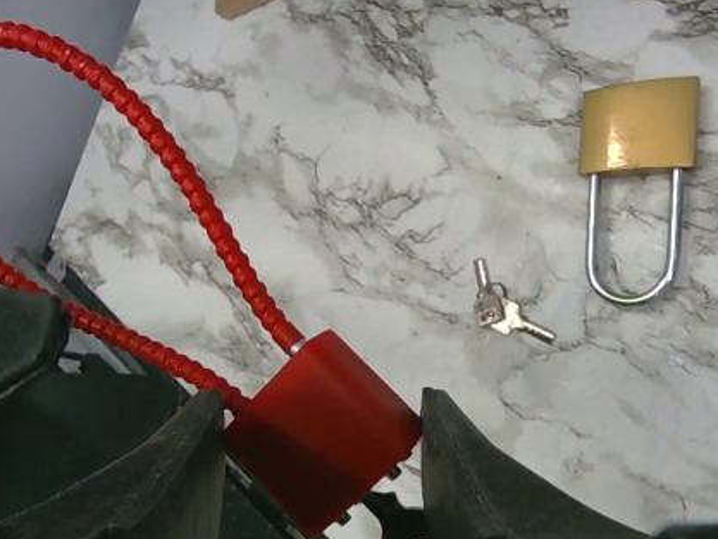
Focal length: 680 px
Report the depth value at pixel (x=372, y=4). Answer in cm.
48.4 centimetres
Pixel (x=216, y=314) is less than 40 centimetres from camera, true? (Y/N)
N
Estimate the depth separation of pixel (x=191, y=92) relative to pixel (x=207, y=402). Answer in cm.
46.4 centimetres
